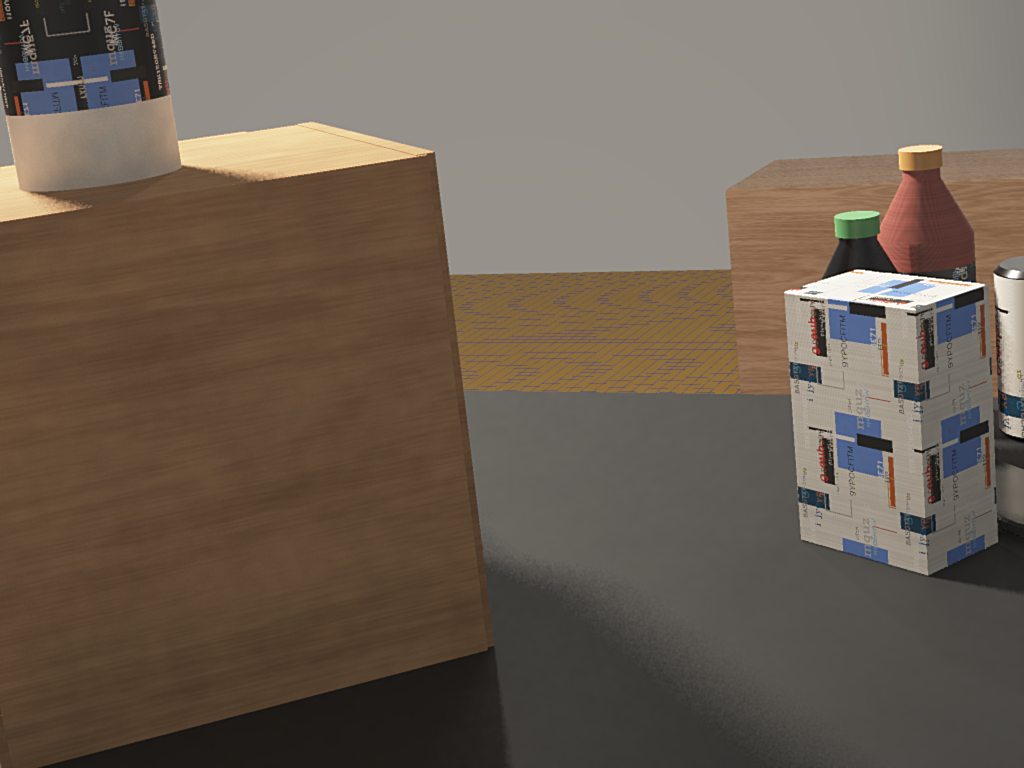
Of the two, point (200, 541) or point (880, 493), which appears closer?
point (200, 541)

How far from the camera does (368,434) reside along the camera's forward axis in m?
0.881

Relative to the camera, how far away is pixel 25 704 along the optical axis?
2.767 ft

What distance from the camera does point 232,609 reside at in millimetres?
873

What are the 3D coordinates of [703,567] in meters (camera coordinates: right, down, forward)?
(0.115, 0.110, 1.015)

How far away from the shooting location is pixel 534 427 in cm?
133.9

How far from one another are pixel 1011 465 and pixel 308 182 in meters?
0.527

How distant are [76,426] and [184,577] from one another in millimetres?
97

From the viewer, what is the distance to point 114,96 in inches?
34.52

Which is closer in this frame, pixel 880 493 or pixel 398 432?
pixel 398 432

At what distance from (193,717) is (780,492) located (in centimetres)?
43.9

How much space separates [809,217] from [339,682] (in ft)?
9.076

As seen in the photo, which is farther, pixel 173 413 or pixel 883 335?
pixel 883 335

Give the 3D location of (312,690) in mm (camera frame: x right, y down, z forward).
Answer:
(-106, 163, 899)

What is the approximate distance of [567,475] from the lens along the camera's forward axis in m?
1.213

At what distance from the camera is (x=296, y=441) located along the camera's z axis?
867mm

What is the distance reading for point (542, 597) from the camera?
3.270 ft

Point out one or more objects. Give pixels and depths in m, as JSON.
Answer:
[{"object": "box", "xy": [893, 417], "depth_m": 0.955}]
